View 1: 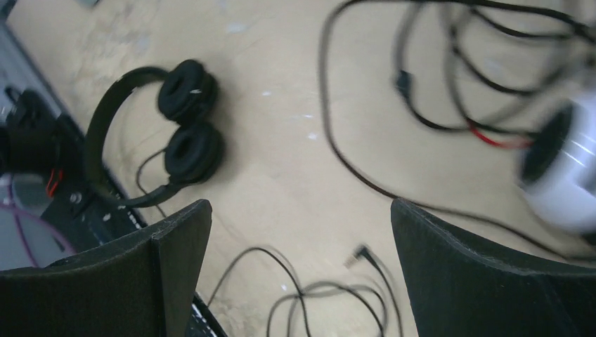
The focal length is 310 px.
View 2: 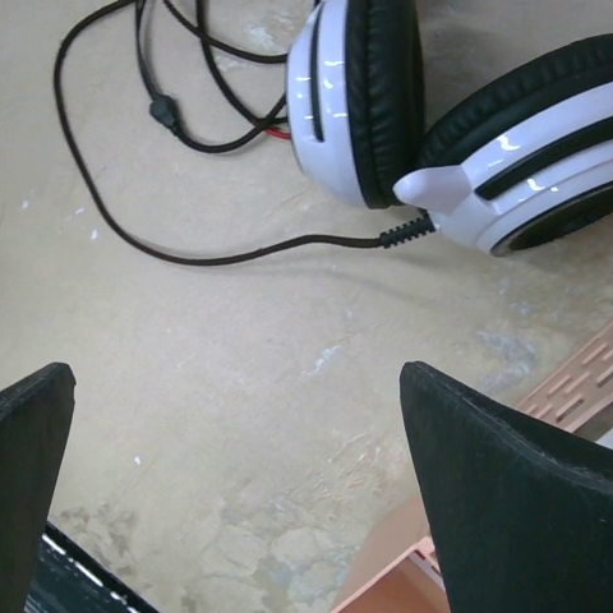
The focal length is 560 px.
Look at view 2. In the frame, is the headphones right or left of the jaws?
right
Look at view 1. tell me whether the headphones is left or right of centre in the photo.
left
